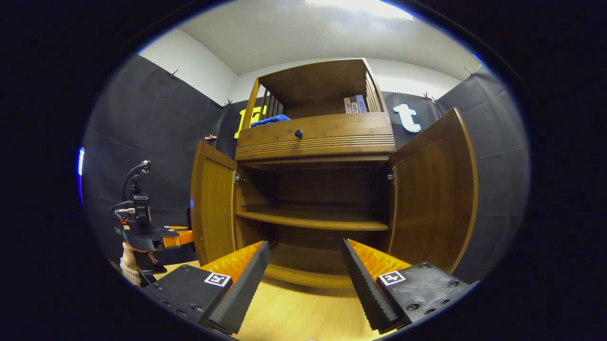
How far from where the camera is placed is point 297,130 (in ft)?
1.603

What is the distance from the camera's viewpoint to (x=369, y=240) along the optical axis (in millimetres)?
655

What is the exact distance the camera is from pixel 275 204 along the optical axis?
2.669 feet

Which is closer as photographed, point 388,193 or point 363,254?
point 363,254

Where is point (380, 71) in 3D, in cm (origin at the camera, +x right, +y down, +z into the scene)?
(84.1, -128.6, 115.1)

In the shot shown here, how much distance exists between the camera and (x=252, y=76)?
65.40 inches

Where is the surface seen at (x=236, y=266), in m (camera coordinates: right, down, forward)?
(-0.051, 0.080, 0.086)

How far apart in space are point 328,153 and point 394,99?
0.994m

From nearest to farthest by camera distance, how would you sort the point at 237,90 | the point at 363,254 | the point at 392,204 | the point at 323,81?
the point at 363,254 → the point at 392,204 → the point at 323,81 → the point at 237,90

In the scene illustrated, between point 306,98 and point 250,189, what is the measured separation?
0.720 m

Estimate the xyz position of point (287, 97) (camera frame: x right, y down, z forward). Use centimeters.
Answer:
(-11.1, -56.7, 87.4)

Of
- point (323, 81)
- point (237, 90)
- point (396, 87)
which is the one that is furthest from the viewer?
point (237, 90)

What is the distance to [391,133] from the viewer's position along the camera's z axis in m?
0.380

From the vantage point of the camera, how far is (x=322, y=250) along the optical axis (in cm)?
71.8

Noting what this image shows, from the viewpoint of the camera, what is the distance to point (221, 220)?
44.3 centimetres

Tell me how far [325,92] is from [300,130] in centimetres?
54.3

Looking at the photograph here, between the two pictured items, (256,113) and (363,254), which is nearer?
(363,254)

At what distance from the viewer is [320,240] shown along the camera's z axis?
73.1 cm

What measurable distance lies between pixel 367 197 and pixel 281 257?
0.548m

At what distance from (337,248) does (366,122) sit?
68.3 cm

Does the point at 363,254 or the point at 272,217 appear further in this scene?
the point at 272,217

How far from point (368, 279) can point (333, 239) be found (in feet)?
2.380

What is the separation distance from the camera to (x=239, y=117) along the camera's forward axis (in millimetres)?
1106
